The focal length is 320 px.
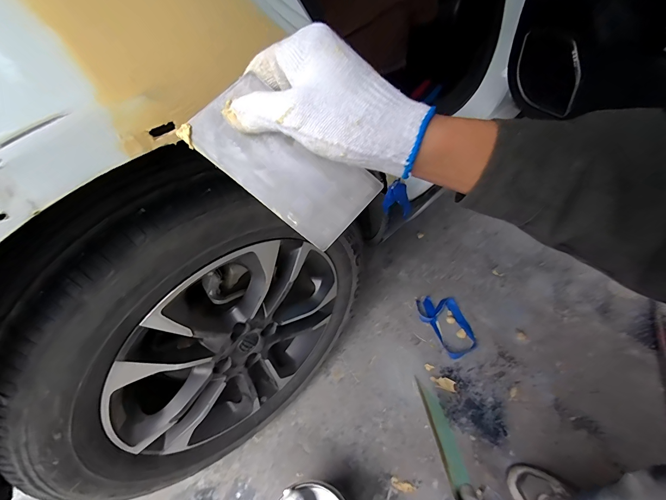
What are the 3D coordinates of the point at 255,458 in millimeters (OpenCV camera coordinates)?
(-175, 470, 721)

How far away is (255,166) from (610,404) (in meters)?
0.907

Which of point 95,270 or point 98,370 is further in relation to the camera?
point 98,370

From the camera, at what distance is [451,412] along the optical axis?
28.72 inches

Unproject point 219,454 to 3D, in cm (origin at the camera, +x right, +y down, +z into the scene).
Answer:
(-22.5, 40.5, 63.4)

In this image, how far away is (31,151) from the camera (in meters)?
0.200

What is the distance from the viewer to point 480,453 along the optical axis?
0.675 meters

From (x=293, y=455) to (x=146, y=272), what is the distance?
1.976 feet

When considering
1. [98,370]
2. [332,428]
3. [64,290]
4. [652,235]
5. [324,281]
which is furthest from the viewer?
[332,428]

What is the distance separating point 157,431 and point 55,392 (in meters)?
0.210

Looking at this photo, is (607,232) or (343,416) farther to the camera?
(343,416)

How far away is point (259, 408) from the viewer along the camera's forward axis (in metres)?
0.687

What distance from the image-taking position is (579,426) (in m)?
0.685

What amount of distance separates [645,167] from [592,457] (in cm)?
73.1

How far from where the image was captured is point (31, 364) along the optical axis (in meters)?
0.315

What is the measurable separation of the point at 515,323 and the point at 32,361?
952mm

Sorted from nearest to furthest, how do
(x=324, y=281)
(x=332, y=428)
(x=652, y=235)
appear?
(x=652, y=235), (x=324, y=281), (x=332, y=428)

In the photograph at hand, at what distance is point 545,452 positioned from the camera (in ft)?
2.172

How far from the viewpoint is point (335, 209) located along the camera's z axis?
252 millimetres

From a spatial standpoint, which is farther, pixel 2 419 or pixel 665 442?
pixel 665 442

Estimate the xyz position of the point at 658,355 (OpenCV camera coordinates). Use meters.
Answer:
(0.742, 0.241, 0.730)

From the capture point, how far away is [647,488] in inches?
10.44

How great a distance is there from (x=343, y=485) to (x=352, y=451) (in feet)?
0.210
